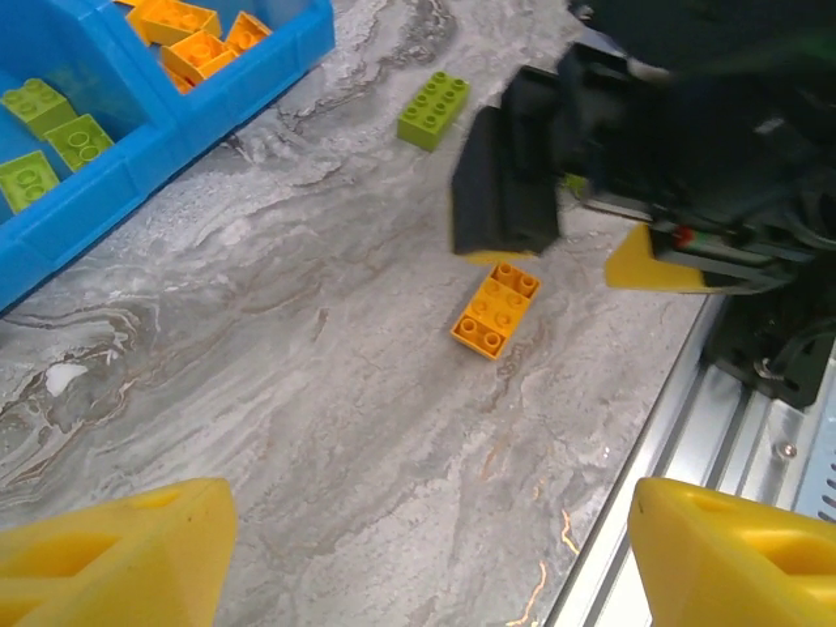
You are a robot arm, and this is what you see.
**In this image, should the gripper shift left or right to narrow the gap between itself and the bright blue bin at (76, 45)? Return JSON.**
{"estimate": "left"}

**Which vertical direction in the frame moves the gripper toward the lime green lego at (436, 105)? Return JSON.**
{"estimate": "up"}

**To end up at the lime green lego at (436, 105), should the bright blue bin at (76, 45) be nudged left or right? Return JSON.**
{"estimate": "right"}

